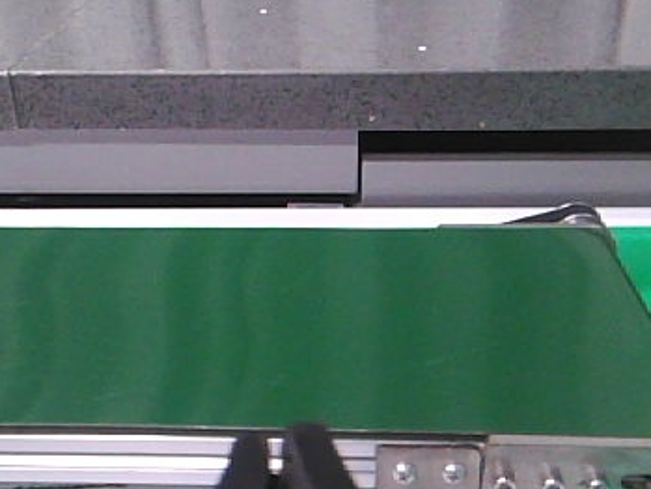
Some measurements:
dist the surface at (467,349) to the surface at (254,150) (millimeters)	295
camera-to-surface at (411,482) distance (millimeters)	299
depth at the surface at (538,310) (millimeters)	365
